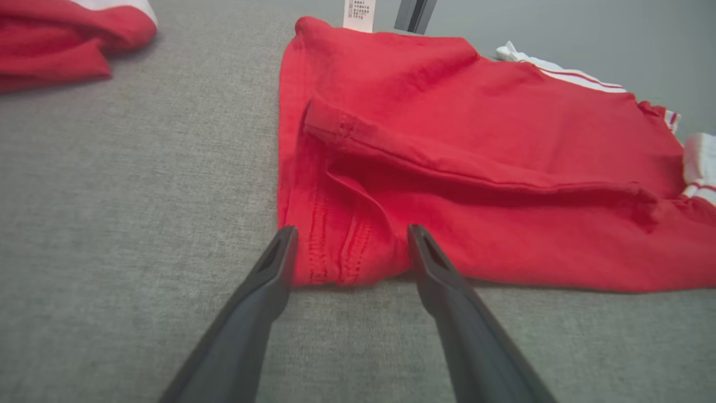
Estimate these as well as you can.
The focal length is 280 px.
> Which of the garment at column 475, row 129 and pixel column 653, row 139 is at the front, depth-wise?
the garment at column 475, row 129
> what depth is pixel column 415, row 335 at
about 11 centimetres
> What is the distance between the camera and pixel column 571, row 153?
about 19 centimetres
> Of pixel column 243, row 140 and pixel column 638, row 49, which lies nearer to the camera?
pixel column 243, row 140
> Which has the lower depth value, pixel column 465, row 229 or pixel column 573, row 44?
pixel column 465, row 229
